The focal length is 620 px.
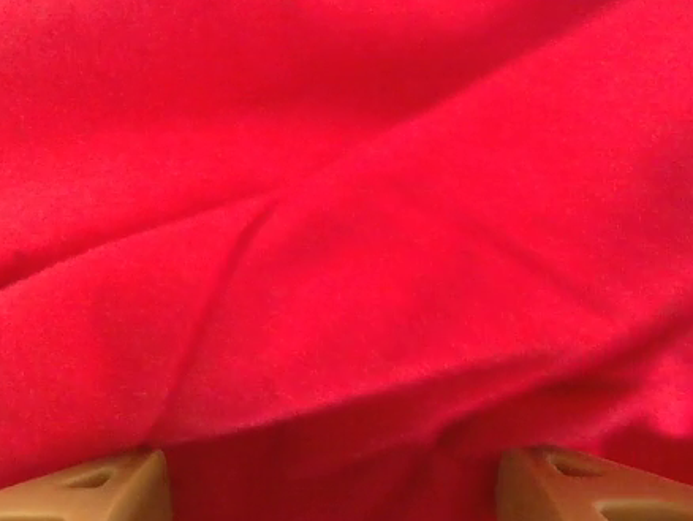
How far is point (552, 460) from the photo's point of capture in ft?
0.278

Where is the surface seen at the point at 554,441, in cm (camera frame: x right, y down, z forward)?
(2.9, 2.5, 8.9)

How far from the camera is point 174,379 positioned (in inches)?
3.12

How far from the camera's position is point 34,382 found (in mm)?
78

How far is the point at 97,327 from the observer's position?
7.8 cm

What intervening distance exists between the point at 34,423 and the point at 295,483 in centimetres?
3.9

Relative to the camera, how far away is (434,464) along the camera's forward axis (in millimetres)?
97

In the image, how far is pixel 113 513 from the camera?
2.84 inches

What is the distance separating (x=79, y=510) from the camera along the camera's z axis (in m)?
0.071

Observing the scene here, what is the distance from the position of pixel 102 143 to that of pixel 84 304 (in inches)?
0.94

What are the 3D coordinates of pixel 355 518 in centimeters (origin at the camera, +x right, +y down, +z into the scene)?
(0.1, 4.1, 9.8)

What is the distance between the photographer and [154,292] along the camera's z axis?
0.077 m

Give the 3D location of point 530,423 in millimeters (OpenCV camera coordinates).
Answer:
(26, 23, 89)

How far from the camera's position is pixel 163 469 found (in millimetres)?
92
